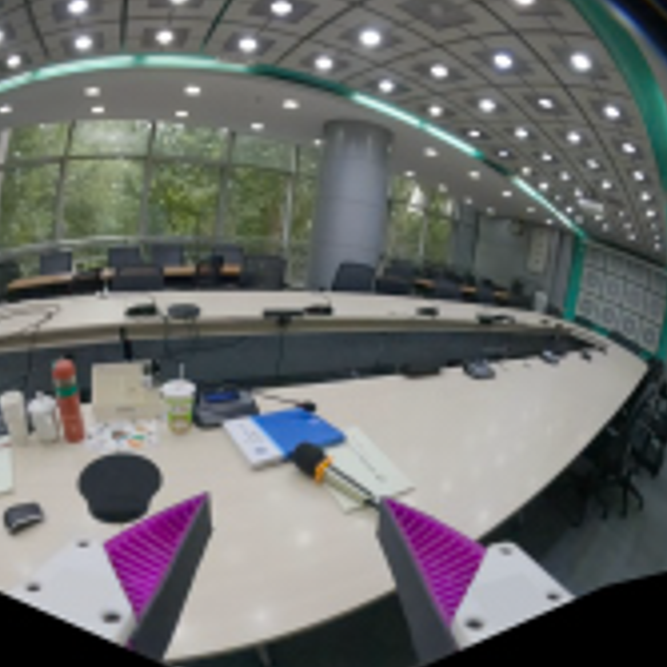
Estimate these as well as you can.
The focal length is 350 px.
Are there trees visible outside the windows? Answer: Yes, there are.
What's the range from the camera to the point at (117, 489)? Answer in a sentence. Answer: The point at (117, 489) lies at roughly 0.61 meters from the camera.
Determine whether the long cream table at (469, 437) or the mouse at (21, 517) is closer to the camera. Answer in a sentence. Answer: The long cream table at (469, 437) and the mouse at (21, 517) differ in depth, and the closer of them is the mouse.
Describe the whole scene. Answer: This is a large meeting room with long pale tables, dark chairs and a ceiling full of small lights. Tall windows and a round column stand at the back. A gripper with purple ridged pads reaches in over a table holding a microphone, bottles, a blue item and some papers.
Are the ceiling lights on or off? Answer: They are on.
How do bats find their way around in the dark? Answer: Many bats make high-pitched sounds and listen for the echoes.
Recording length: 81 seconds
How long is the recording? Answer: 81 seconds
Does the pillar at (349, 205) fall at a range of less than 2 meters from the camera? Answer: no
